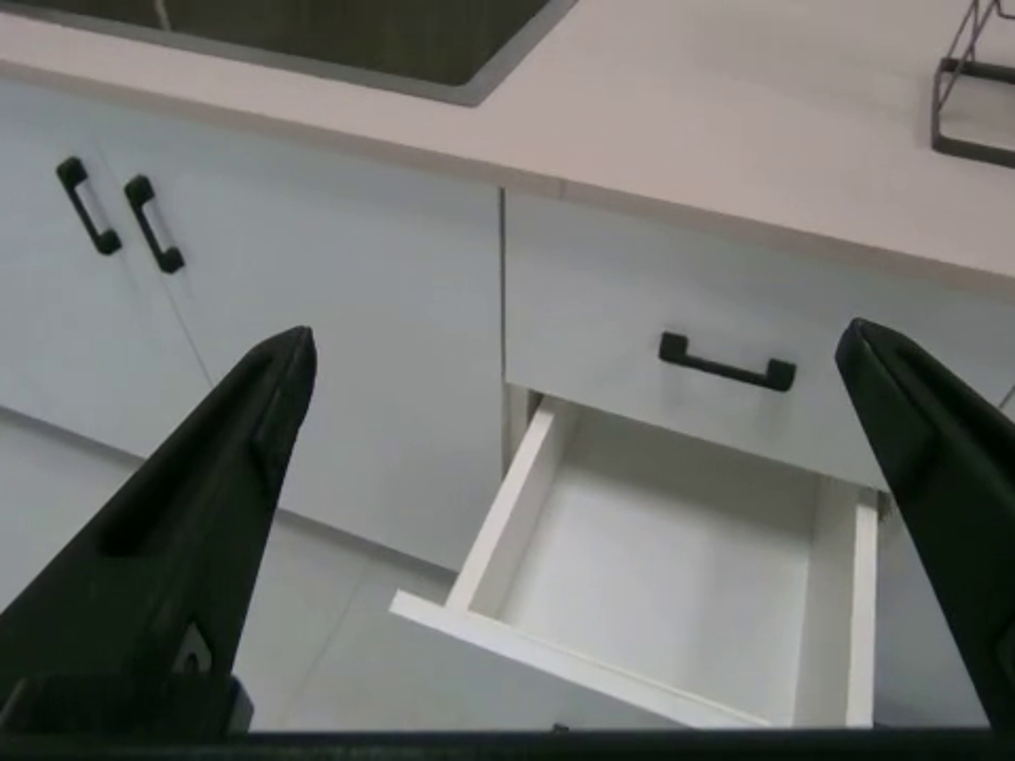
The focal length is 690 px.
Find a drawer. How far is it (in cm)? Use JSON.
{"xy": [658, 605], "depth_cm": 69.1}
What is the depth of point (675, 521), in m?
0.750
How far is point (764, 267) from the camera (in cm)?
47.2
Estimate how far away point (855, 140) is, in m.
0.510
